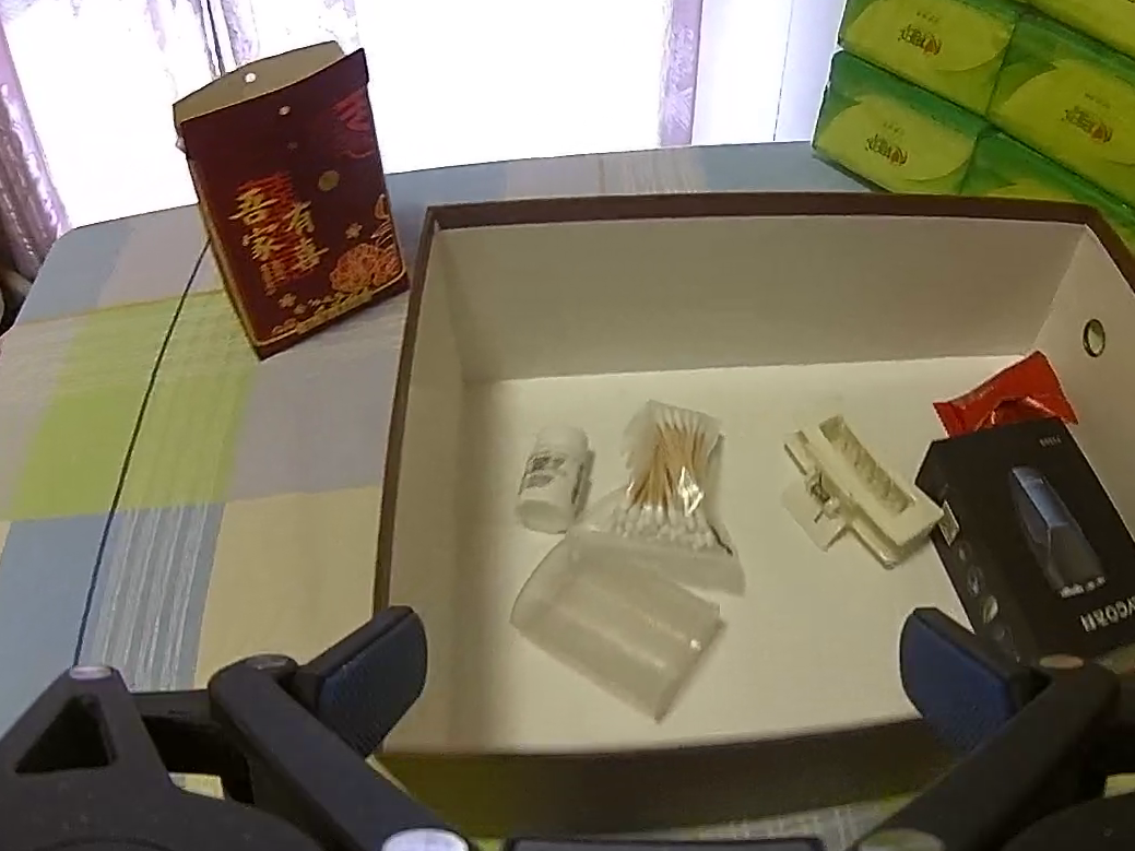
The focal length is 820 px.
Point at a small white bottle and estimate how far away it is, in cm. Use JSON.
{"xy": [554, 476], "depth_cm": 36.8}
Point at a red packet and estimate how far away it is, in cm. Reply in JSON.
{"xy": [1005, 400], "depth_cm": 40.1}
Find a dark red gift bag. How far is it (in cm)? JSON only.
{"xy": [290, 231], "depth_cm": 38.6}
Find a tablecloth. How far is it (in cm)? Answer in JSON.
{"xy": [126, 465], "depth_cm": 38.6}
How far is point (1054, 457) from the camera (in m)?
0.365
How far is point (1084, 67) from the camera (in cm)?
41.7
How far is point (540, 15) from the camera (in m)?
1.250
